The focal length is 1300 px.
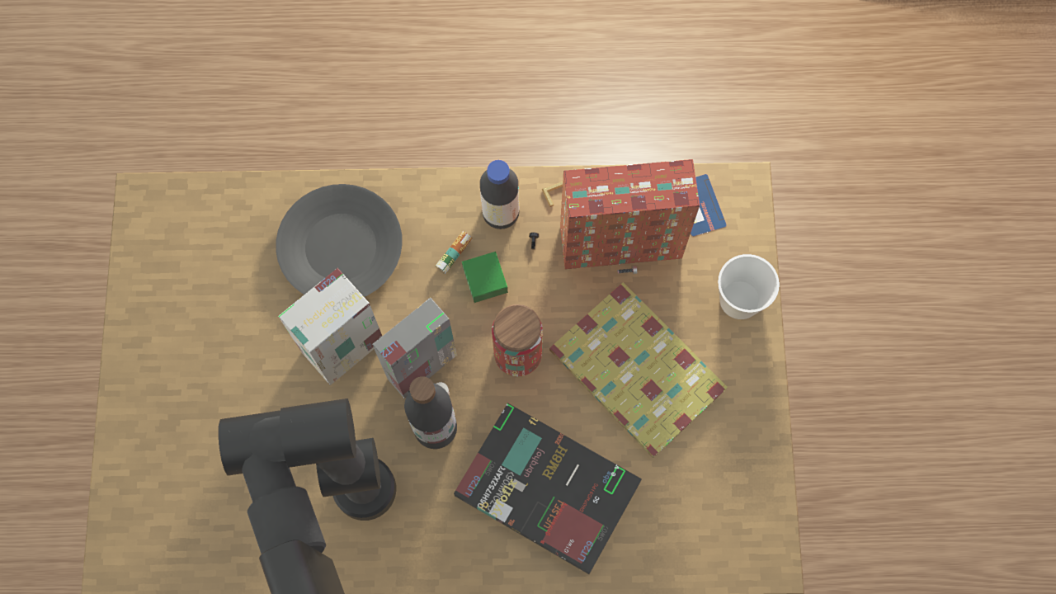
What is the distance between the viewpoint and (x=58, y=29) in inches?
113.35

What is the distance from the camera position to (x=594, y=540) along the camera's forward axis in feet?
5.658

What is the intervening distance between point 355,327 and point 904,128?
1.564 metres

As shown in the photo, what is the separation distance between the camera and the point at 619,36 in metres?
2.870

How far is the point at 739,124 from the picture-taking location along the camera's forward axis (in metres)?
2.806

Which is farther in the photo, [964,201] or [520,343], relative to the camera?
[964,201]

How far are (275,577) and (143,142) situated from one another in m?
1.709

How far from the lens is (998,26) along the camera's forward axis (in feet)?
9.433

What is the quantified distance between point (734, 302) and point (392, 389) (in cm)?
49.7

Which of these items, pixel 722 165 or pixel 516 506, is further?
pixel 722 165

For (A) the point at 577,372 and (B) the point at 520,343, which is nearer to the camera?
(B) the point at 520,343

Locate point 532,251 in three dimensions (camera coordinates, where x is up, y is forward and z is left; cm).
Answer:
(6.6, 187.2, -0.7)

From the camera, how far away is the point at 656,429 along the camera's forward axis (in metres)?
1.780

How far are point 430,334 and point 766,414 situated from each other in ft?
1.610

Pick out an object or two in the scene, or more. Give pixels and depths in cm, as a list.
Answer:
- box (416, 346): 164.7 cm
- cup (747, 285): 185.1 cm

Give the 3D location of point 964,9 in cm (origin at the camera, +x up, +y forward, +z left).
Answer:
(63.7, 288.8, -96.8)

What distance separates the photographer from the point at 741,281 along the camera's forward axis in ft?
6.080

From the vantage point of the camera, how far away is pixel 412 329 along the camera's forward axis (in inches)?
64.89
